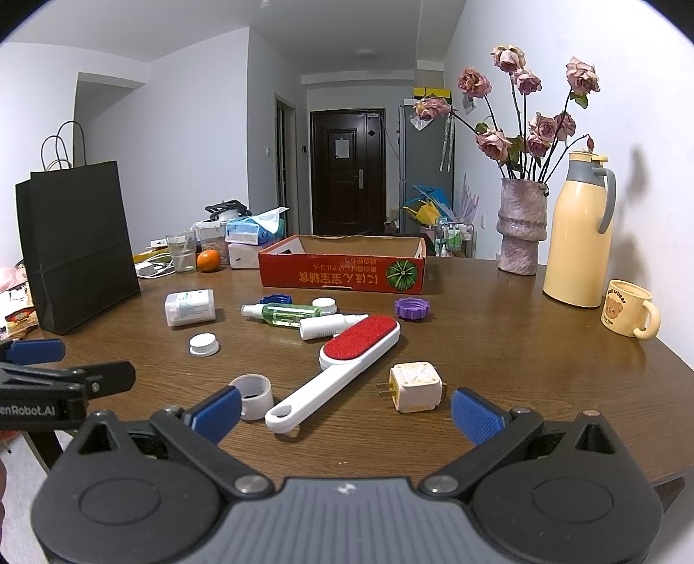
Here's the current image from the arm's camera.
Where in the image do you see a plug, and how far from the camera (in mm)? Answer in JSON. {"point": [414, 386], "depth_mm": 285}
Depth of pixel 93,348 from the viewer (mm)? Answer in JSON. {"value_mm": 406}
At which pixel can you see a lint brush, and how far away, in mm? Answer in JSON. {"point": [343, 369], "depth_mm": 329}
